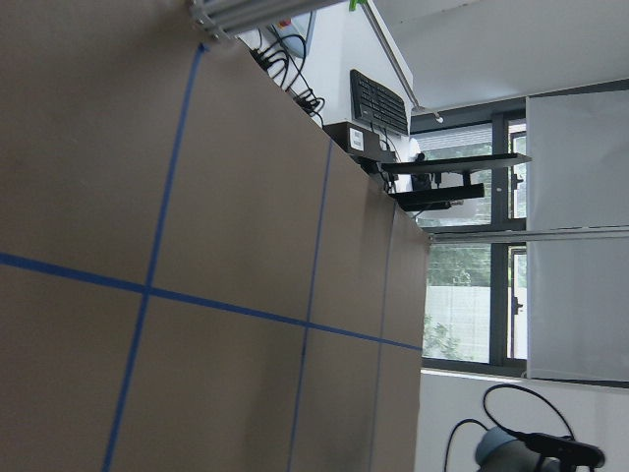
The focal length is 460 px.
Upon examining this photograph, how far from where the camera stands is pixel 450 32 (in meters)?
2.406

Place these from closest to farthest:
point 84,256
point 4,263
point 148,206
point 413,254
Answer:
point 4,263
point 84,256
point 148,206
point 413,254

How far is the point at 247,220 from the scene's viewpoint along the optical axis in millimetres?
715

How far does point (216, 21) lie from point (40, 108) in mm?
278

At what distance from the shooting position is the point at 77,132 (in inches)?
18.48

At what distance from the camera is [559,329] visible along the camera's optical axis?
2.460 m

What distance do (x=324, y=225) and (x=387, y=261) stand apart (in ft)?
1.223

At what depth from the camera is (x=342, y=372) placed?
99.8cm

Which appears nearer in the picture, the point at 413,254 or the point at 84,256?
the point at 84,256

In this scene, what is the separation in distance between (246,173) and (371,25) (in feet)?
3.293

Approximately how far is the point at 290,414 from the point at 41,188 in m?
0.564

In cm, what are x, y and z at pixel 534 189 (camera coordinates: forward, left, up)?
(274.8, -132.3, 29.3)

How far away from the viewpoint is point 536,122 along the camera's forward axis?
9.302 ft

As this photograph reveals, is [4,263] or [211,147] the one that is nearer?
[4,263]

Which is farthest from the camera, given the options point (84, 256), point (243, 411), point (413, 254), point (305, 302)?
point (413, 254)

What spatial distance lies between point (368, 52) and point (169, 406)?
1.223 m

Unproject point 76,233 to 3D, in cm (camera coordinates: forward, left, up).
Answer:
(46.7, 24.4, 0.4)

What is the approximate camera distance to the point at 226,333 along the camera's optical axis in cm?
66.4

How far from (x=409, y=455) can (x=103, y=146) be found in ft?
4.174

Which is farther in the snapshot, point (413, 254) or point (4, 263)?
point (413, 254)

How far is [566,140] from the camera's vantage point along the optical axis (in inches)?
107.23

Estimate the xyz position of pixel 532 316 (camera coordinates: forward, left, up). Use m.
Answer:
(2.540, -1.212, -0.436)

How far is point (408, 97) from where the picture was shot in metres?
1.818
